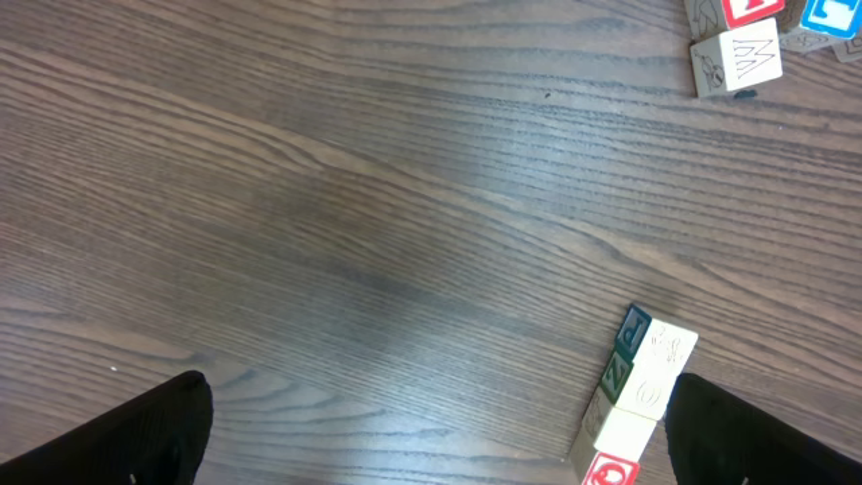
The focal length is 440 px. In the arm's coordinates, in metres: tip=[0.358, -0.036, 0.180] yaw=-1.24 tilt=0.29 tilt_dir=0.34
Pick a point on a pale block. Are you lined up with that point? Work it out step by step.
Pale block: at (734, 58)
Going straight down, the gripper lands at: (432, 247)
Error right in the picture ≈ 0.159 m
Error up in the picture ≈ 0.108 m
Picture right, in the arm's axes = (cos(yaw), sin(yaw)) = (cos(-1.24), sin(-1.24)) = (0.325, -0.946)
Picture up, in the arm's axes = (-sin(yaw), cos(yaw)) = (0.946, 0.325)
Move = error right * picture right + error up * picture up = 0.159 * (0.325, -0.946) + 0.108 * (0.946, 0.325) = (0.154, -0.115) m
Target = tip + move = (0.358, -0.036) + (0.154, -0.115) = (0.512, -0.151) m
Length of the move = sqrt(0.154^2 + (-0.115)^2) = 0.192 m
Lined up (within 0.02 m)? 0.192 >= 0.02, so no
